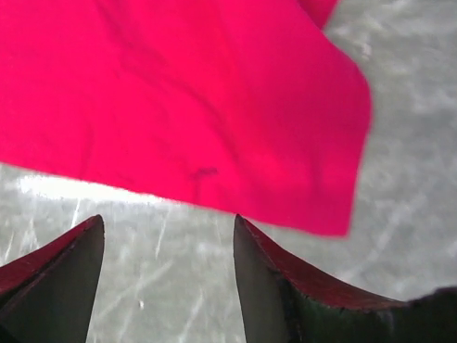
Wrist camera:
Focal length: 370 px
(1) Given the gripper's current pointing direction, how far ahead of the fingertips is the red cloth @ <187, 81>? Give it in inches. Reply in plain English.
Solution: Ignoring sideways offset, the red cloth @ <187, 81> is ahead of the fingertips along the tool axis by 5.6 inches.
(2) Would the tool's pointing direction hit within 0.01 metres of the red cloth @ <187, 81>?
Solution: no
